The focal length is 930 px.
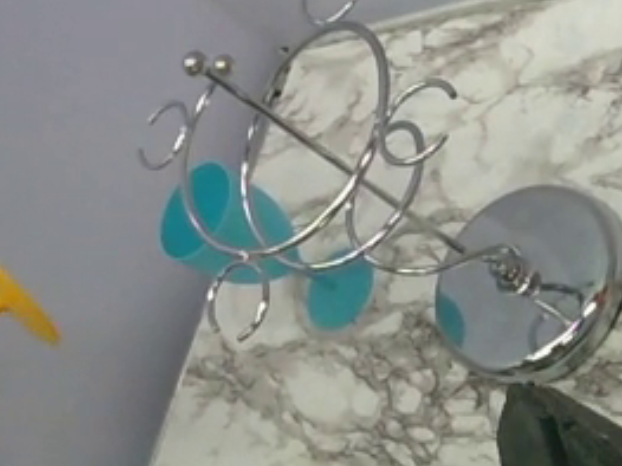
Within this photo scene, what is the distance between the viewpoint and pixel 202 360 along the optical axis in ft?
2.958

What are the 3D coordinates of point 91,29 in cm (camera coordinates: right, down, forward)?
(-21.4, -19.7, 90.6)

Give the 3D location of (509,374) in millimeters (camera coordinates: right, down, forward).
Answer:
(136, 98, 636)

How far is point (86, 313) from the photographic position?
0.902 m

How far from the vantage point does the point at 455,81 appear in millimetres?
812

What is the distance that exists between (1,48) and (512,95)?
45.6 cm

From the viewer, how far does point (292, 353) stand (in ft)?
2.674

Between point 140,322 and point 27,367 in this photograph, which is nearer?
point 27,367

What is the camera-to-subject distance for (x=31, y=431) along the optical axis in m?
0.865

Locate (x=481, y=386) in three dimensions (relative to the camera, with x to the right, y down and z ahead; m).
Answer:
(0.121, 0.110, 0.660)

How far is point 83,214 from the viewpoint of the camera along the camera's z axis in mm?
901

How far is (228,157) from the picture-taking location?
39.81 inches

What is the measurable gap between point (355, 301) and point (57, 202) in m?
0.310

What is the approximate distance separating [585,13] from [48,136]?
48.8 cm

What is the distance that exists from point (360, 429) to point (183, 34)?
473 mm

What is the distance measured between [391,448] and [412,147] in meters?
0.265

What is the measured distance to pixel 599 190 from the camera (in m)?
0.660

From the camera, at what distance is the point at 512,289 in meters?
0.647

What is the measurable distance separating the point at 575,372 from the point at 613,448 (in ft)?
1.714
